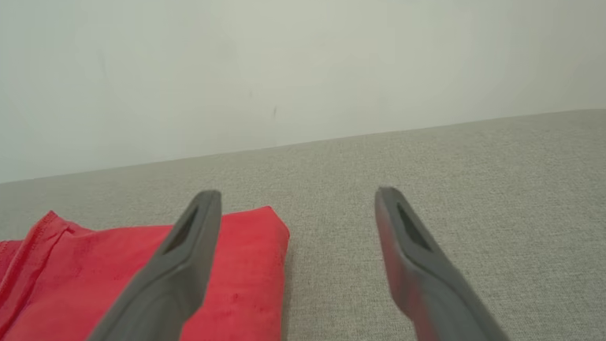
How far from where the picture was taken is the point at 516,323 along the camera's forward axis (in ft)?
0.674

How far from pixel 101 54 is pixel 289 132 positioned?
334mm

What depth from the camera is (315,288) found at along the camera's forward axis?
0.251 m

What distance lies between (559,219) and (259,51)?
18.91 inches

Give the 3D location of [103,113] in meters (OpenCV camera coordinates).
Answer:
(-0.351, -0.101, 0.693)

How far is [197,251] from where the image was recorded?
0.286 feet

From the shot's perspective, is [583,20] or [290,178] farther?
[583,20]

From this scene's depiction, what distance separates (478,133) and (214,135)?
1.430 ft

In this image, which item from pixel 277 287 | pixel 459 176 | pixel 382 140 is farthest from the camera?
pixel 382 140

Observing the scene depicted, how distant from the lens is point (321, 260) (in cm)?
27.2

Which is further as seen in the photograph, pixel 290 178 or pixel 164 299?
pixel 290 178

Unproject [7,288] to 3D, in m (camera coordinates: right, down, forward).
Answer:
(-0.188, 0.075, 0.242)

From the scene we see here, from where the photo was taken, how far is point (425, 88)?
1.987 feet

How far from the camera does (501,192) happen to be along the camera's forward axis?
1.017 feet

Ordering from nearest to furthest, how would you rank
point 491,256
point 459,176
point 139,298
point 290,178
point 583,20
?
point 139,298 → point 491,256 → point 459,176 → point 290,178 → point 583,20

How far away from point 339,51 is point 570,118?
12.76 inches

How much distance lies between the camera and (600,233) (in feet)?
0.825

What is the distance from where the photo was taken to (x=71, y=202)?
437 mm

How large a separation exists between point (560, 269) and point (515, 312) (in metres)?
0.048

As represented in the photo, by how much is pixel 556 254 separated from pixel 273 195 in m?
0.231

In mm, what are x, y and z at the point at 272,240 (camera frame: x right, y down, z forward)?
(-19, 44, 245)

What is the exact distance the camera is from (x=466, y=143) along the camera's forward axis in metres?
0.402

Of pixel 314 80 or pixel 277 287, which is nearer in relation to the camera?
pixel 277 287
